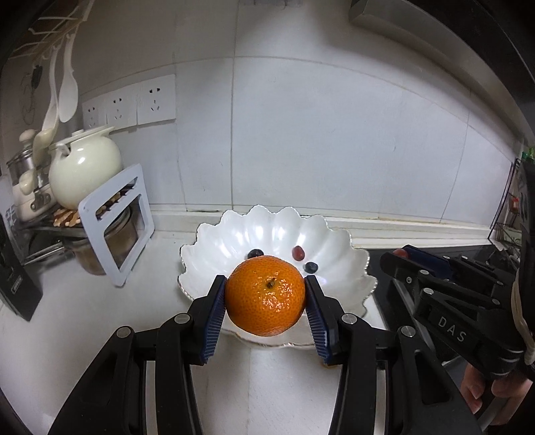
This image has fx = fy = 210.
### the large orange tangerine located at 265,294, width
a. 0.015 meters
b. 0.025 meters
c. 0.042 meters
c

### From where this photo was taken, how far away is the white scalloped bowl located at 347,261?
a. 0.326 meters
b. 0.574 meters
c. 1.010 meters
a

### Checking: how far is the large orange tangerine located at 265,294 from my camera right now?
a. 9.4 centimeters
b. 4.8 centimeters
a

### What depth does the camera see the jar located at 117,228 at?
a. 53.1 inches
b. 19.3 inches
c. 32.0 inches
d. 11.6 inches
d

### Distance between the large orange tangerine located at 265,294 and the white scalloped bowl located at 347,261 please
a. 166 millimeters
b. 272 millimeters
b

